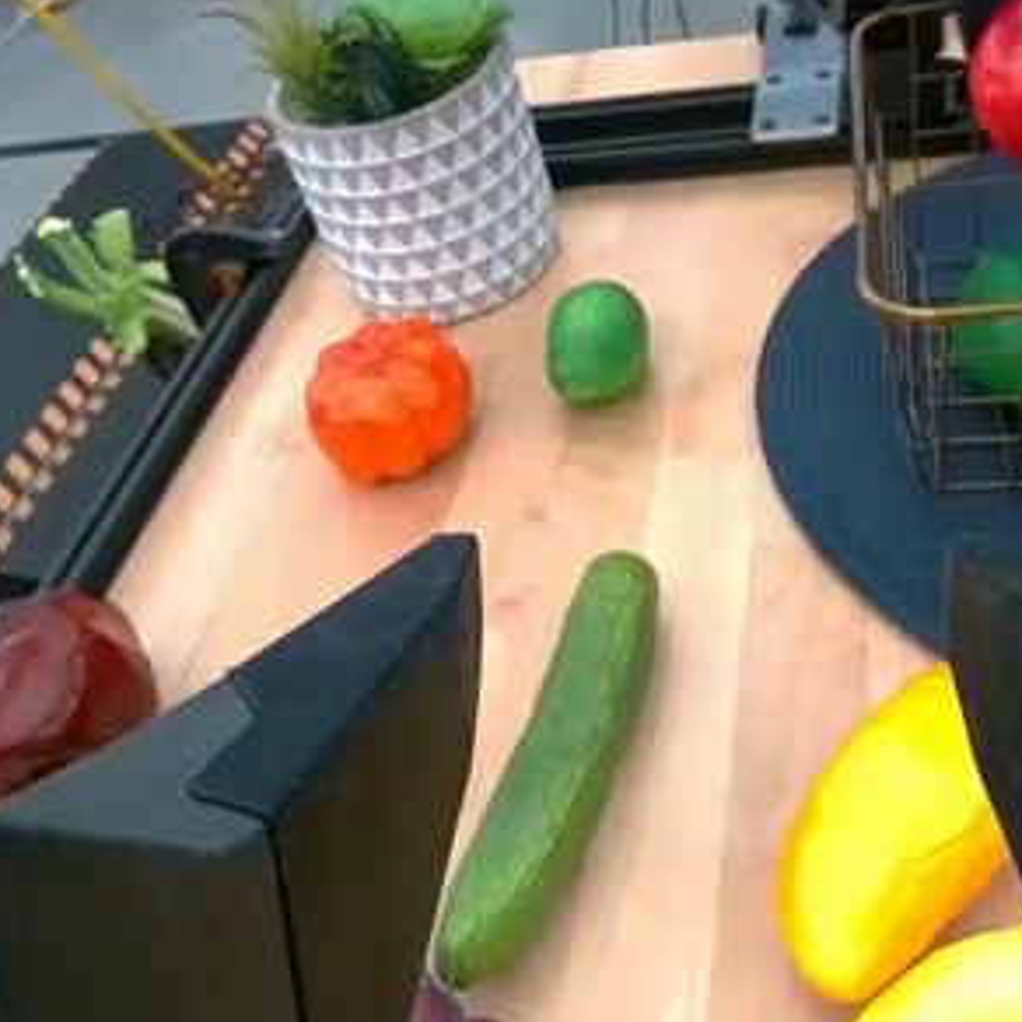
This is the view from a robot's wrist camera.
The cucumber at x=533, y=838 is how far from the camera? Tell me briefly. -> I'd say 359 millimetres.
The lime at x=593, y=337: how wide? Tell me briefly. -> 46 millimetres wide.
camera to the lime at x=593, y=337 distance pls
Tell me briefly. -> The camera is 525 millimetres from the lime at x=593, y=337.
